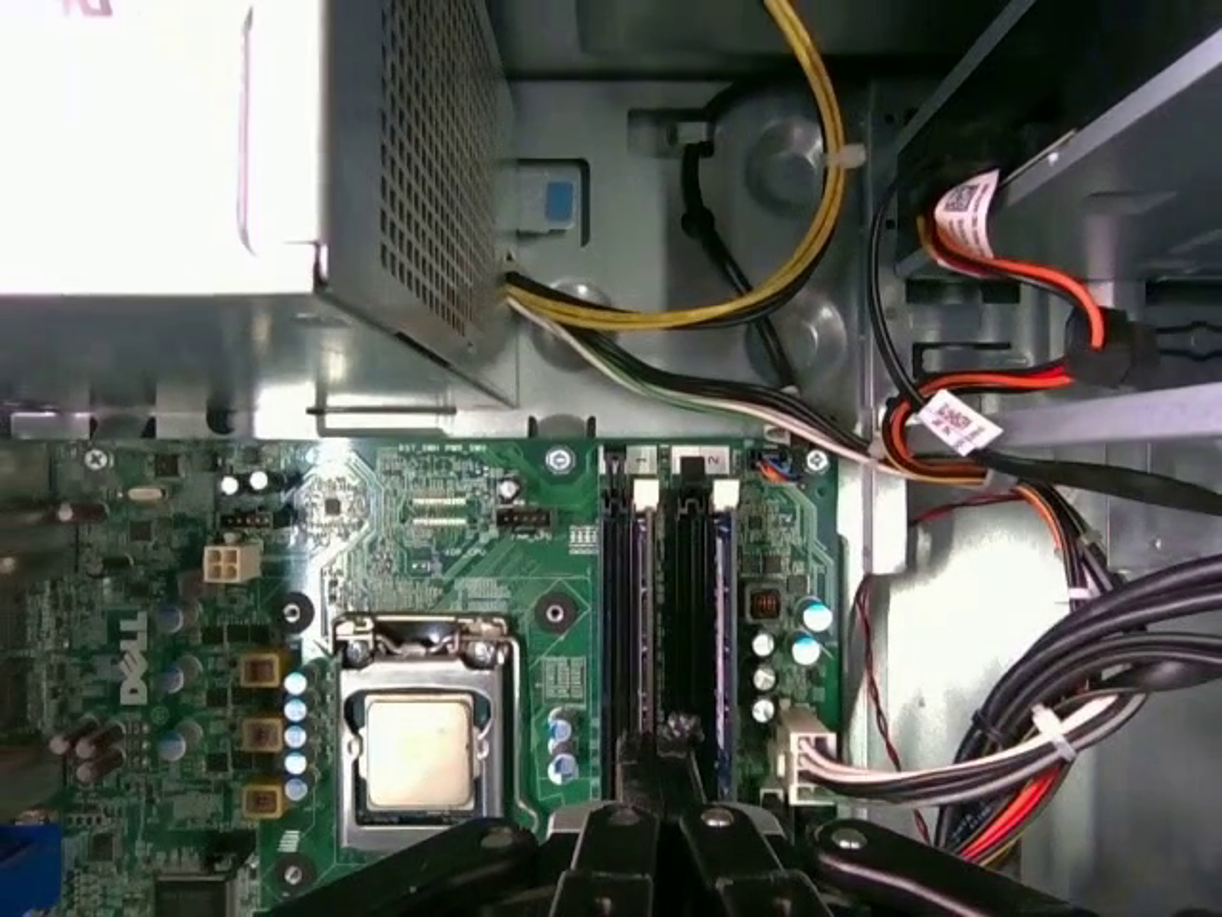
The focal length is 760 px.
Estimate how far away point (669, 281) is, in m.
0.225
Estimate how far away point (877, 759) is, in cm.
22.2
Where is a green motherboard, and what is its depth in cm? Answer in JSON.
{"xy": [210, 600], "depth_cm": 21.4}
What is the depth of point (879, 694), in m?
0.223
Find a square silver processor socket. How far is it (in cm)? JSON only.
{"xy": [417, 736], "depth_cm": 20.8}
